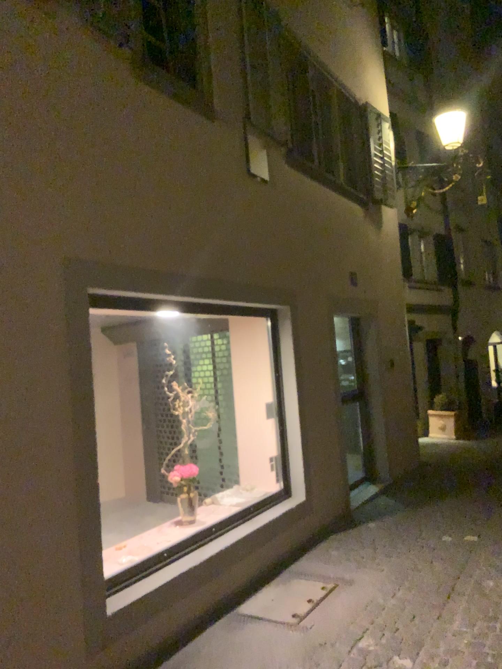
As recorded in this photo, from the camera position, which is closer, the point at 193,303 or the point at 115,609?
the point at 115,609

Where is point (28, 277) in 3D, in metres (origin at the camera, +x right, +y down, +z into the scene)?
(-1.04, -0.24, 2.65)

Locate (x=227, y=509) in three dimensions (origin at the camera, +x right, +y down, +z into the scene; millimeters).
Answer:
(-169, 1380, 4250)

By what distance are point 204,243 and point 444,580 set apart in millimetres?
2898

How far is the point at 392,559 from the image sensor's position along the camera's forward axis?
4316 millimetres

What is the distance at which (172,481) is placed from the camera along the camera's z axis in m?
4.19

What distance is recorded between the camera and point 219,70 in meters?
4.41

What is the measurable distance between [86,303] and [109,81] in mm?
1313

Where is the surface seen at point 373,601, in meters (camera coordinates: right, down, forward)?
(0.80, 1.76, 3.62)

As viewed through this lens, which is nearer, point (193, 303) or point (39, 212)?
point (39, 212)

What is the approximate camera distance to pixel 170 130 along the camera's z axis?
3764 mm

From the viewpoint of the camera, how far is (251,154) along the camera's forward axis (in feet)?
15.5

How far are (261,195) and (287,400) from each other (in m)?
1.79

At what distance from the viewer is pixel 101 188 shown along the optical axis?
124 inches

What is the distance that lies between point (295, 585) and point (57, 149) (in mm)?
3183

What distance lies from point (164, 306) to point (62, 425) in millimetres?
1268

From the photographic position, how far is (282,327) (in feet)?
16.1

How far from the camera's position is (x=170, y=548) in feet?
11.8

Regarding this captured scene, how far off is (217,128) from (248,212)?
2.29 feet

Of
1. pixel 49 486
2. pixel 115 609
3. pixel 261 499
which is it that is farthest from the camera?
pixel 261 499

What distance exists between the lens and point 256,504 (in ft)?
14.7

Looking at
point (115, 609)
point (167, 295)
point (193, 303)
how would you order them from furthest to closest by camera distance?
point (193, 303) > point (167, 295) > point (115, 609)

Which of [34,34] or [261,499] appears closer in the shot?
[34,34]
